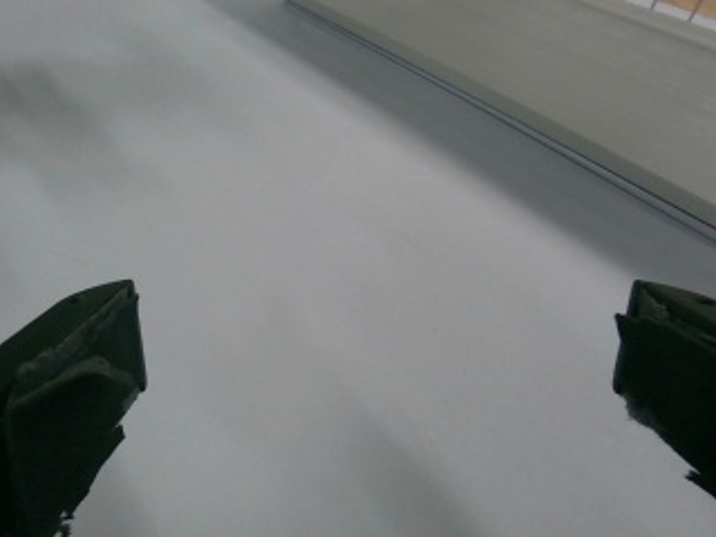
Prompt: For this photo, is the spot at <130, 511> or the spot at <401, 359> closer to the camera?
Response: spot at <130, 511>

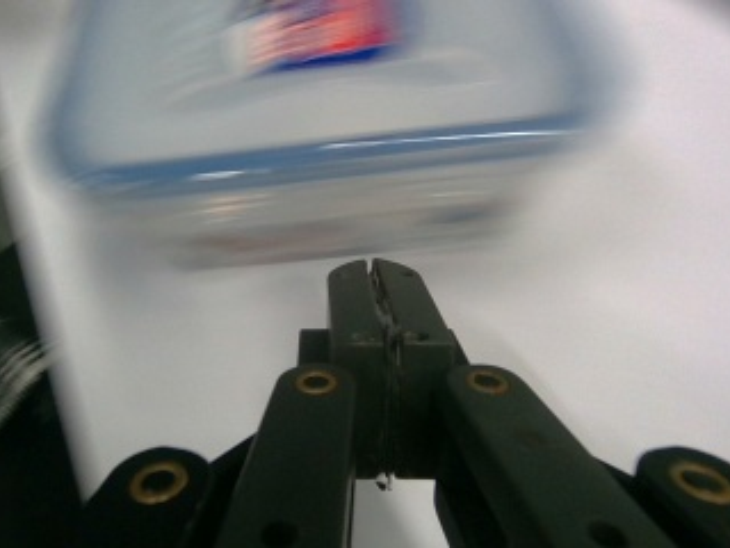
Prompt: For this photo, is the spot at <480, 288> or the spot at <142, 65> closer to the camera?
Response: spot at <480, 288>

